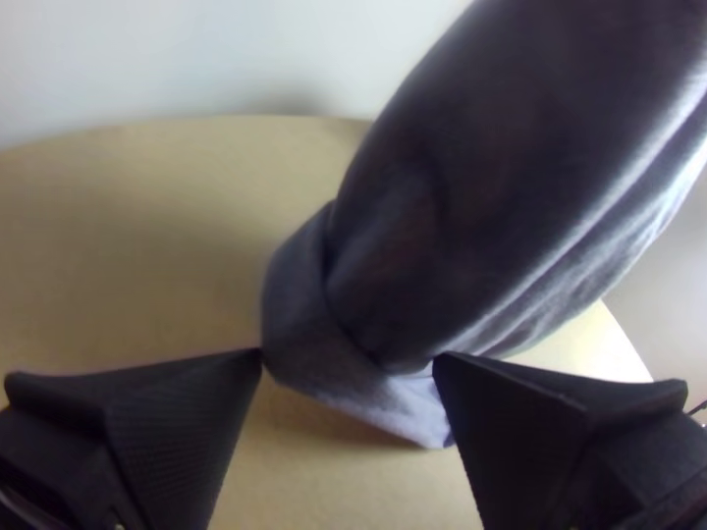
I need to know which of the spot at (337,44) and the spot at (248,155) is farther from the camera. The spot at (337,44)
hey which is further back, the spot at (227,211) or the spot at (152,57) The spot at (152,57)
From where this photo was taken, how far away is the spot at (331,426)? 7.8 inches
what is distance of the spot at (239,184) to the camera 12.3 inches
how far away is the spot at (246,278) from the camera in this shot 9.7 inches
